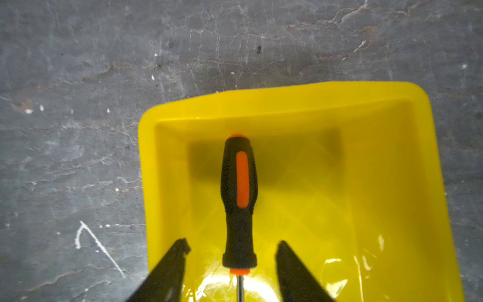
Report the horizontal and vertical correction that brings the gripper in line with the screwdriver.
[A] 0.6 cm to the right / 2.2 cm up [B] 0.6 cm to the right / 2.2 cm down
A
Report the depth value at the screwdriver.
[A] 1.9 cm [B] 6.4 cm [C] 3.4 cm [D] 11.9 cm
D
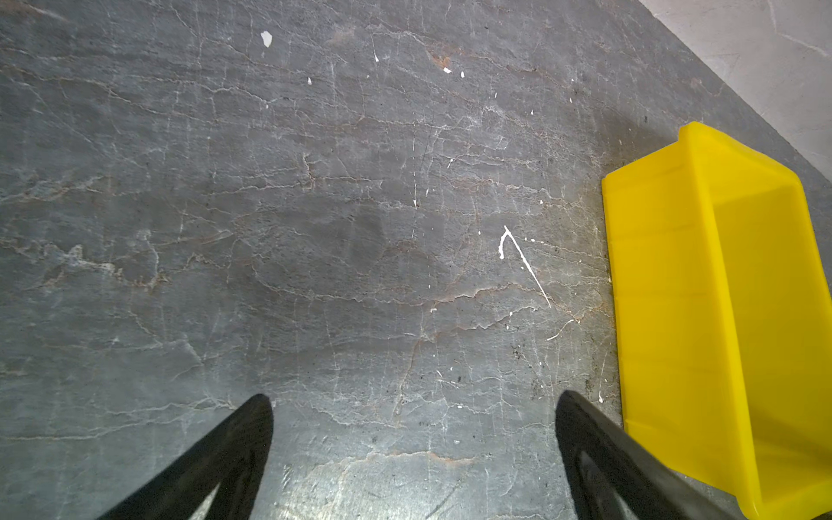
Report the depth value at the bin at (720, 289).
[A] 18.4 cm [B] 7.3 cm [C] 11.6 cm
A
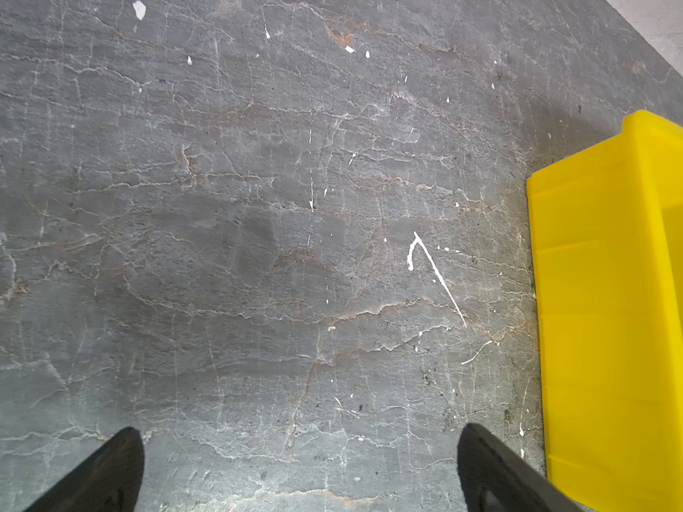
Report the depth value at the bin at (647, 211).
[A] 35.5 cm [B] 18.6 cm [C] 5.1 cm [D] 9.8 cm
B
